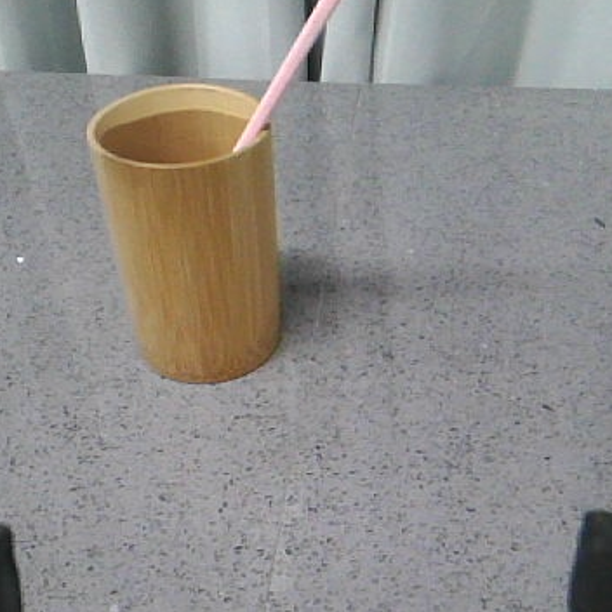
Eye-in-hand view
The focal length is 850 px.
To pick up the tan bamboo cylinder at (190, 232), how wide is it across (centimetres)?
7.5cm
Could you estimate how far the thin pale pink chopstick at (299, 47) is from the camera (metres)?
0.352m
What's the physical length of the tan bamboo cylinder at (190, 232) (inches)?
5.8in
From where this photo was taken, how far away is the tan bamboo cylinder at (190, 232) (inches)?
14.8in
